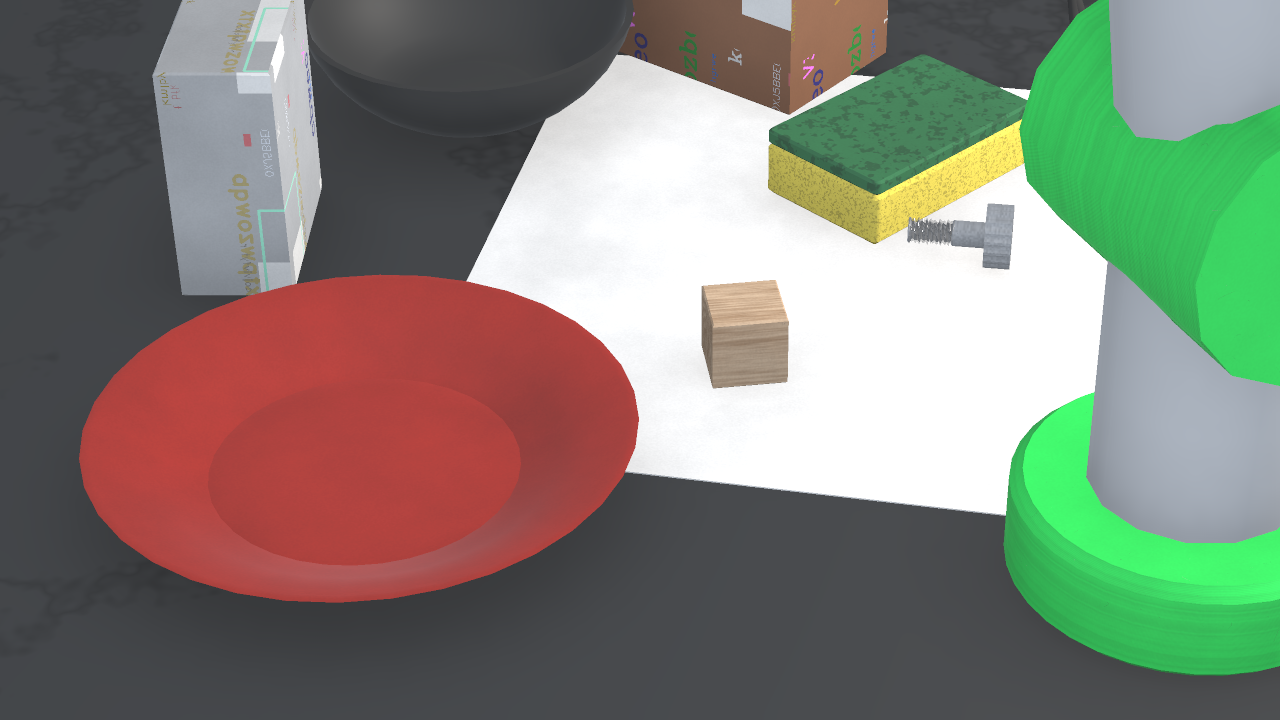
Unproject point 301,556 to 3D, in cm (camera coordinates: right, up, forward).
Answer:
(-10.8, -6.3, 84.4)

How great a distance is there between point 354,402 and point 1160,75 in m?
0.327

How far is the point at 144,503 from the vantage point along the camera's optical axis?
0.851 m

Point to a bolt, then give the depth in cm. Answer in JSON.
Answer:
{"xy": [973, 234], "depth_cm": 97.9}

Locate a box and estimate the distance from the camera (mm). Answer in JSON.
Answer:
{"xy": [238, 143], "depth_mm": 942}

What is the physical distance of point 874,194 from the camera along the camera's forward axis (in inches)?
38.91

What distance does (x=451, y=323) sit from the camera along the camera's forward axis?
935 mm

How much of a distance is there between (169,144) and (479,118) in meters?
0.141

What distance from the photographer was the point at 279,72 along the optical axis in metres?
0.945

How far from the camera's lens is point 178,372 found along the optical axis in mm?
910

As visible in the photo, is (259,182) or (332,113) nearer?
(259,182)

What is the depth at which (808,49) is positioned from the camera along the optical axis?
1078 mm

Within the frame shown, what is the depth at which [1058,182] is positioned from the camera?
0.769 metres

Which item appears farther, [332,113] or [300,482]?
[332,113]

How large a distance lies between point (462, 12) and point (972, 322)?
0.296 metres

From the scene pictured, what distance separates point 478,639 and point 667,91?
35.5 centimetres

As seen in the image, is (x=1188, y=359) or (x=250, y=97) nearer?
(x=1188, y=359)

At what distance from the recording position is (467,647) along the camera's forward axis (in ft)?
2.668

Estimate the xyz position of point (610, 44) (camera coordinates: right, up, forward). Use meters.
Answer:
(-0.012, 0.126, 1.051)
